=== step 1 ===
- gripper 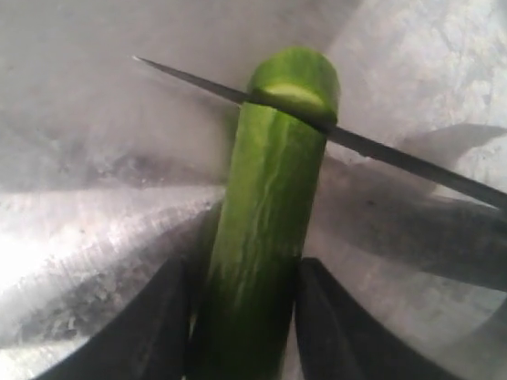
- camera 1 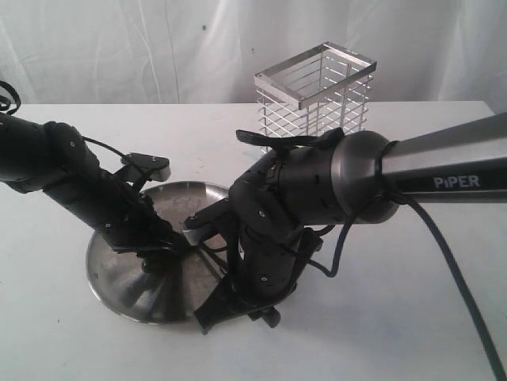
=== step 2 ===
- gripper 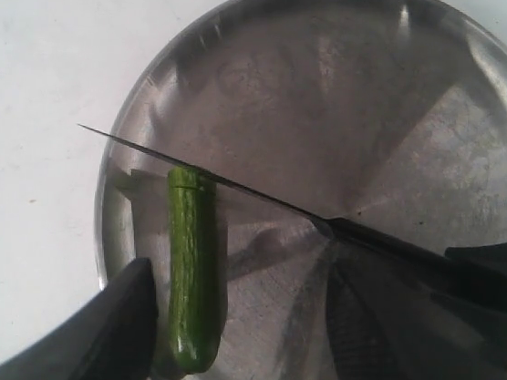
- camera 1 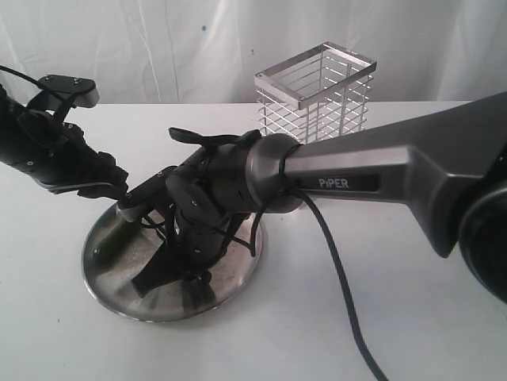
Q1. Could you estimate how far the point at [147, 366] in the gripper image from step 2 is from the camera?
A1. 4.3 inches

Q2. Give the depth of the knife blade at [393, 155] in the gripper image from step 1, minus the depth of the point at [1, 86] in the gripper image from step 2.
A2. -3.9 inches

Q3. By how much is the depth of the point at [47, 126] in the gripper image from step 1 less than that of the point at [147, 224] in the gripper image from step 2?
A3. 4.7 inches

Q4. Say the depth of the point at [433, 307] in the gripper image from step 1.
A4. 5.8 inches

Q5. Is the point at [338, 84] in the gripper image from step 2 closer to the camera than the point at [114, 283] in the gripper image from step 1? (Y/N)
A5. N

